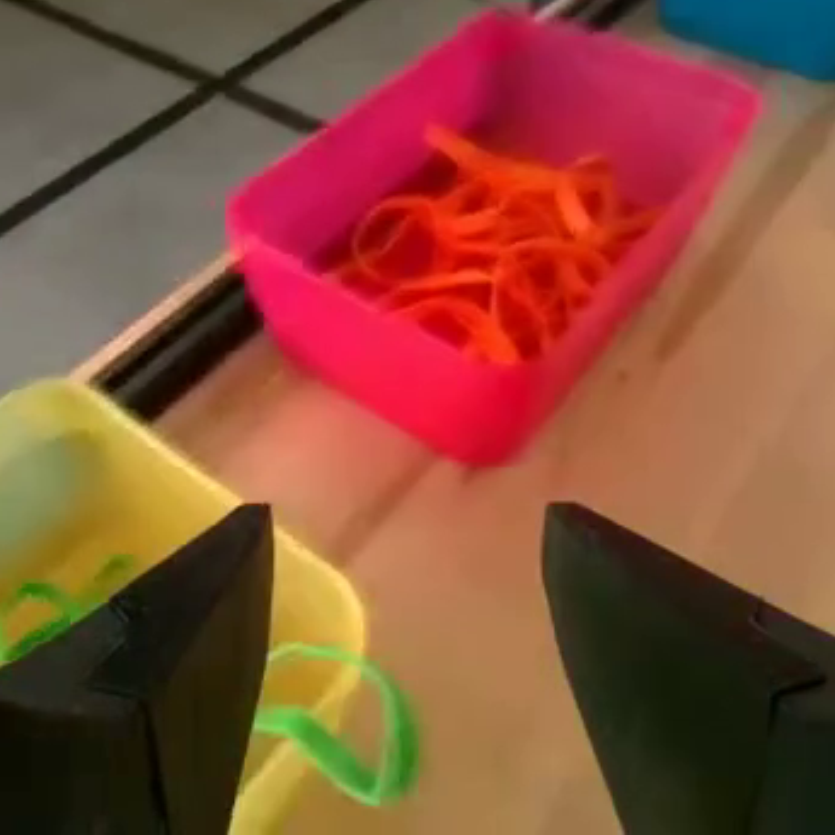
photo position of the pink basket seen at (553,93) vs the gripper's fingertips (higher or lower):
Higher.
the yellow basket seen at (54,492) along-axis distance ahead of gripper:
0.125 metres.
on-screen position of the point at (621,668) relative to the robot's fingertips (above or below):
Below.
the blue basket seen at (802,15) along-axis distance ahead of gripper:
0.343 metres.
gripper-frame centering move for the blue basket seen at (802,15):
Right 0.221 metres and up 0.107 metres.
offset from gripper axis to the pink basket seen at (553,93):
Right 0.082 metres and up 0.068 metres.
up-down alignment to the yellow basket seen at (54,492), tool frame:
Down 0.054 metres.
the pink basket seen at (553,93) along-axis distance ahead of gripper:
0.283 metres.
